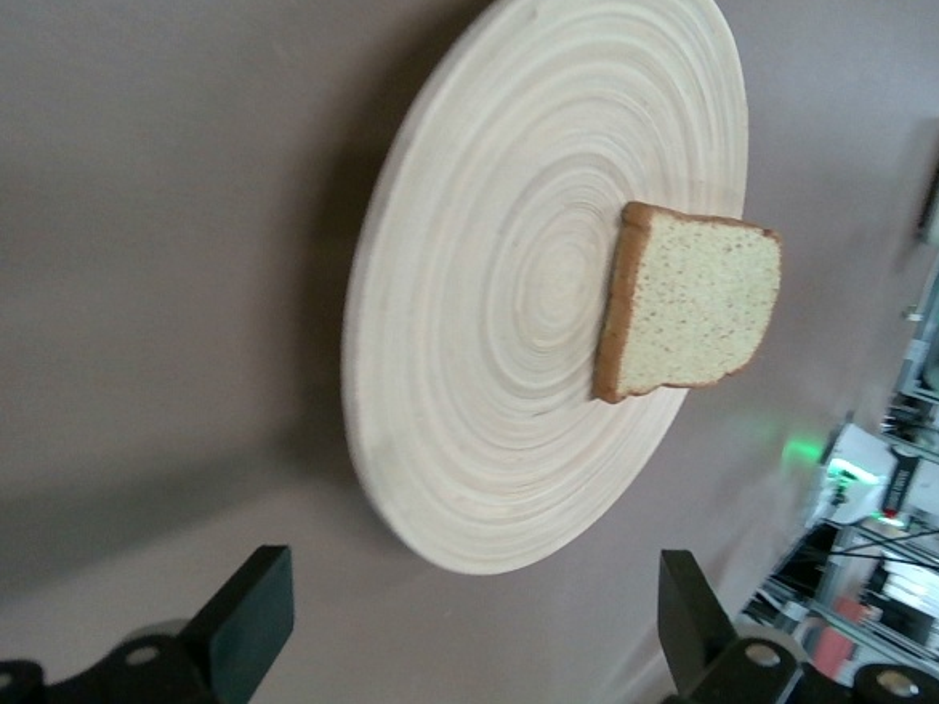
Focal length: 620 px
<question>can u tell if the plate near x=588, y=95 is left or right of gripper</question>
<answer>right</answer>
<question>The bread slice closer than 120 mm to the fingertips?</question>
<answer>Nope.</answer>
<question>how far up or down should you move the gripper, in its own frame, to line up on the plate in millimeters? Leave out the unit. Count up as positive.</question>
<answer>+155</answer>
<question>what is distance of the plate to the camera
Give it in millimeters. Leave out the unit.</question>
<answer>276</answer>
